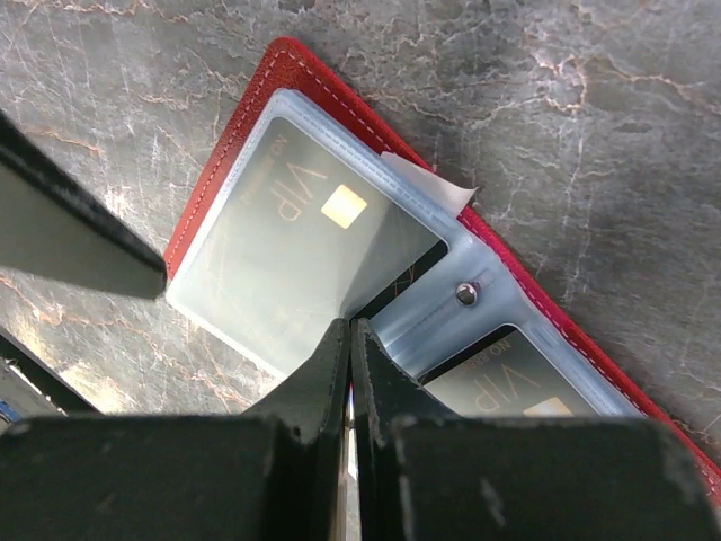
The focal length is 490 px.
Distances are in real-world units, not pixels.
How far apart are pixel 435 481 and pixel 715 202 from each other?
97mm

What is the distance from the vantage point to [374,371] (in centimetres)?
9.9

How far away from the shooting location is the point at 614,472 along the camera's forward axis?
3.2 centimetres

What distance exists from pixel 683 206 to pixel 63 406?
352 mm

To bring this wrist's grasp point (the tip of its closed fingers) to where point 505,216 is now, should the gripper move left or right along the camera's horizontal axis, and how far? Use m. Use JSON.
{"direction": "right", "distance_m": 0.038}

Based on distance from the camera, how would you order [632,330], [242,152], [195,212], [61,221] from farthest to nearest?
1. [195,212]
2. [242,152]
3. [632,330]
4. [61,221]

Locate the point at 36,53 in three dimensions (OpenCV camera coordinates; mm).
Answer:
(-119, -80, 177)

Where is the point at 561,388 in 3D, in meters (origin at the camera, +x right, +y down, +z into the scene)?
(0.052, 0.030, 0.125)

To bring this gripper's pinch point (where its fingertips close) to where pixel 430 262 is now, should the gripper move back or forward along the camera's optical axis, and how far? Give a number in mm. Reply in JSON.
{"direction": "back", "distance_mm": 20}

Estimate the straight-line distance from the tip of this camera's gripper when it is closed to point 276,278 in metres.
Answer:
0.030

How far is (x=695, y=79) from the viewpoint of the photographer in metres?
0.090

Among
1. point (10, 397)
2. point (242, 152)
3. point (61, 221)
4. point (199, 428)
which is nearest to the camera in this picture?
point (199, 428)

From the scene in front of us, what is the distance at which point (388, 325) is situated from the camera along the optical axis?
0.476 ft

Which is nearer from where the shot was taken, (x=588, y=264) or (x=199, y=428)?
(x=199, y=428)

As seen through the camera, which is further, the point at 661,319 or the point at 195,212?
the point at 195,212

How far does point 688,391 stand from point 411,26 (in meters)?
0.107

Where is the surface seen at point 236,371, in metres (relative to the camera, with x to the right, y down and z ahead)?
(-0.051, 0.042, 0.200)

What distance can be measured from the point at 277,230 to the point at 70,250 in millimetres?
60

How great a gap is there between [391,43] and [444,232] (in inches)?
1.85

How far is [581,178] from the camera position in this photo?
0.107 m

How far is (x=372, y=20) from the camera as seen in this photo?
0.114m

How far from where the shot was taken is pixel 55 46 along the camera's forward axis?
0.558 feet

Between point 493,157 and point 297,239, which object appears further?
point 297,239

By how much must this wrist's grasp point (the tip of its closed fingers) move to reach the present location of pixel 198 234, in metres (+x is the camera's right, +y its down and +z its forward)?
(-0.053, -0.030, 0.018)

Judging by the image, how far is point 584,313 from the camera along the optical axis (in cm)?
11.9

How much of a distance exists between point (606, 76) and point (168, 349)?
0.645 ft

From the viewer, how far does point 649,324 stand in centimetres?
11.3
